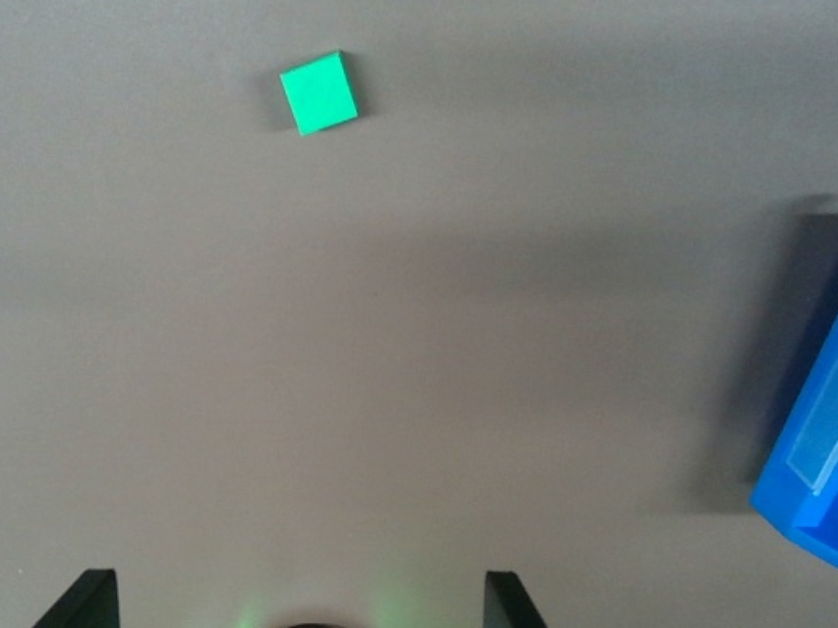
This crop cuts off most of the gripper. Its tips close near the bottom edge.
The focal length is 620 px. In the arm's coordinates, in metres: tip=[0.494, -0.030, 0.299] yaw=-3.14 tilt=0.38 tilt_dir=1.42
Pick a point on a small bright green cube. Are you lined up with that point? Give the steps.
Small bright green cube: at (317, 87)
Spot straight below the gripper: (349, 271)
Gap right in the image ≈ -0.015 m
Gap up in the image ≈ 0.120 m
Image right, in the arm's axes = (cos(yaw), sin(yaw)) = (cos(-3.14), sin(-3.14)) = (-1.000, -0.002)
Image up, in the arm's axes = (-sin(yaw), cos(yaw)) = (0.002, -1.000)
Move = gap right × image right + gap up × image up = -0.015 × (-1.000, -0.002) + 0.120 × (0.002, -1.000) = (0.015, -0.120) m
Goal = tip + move = (0.494, -0.030) + (0.015, -0.120) = (0.509, -0.150) m
Distance to move = √(0.015² + (-0.120)²) = 0.121 m
Lined up (within 0.02 m)? 0.121 ≥ 0.02, so no
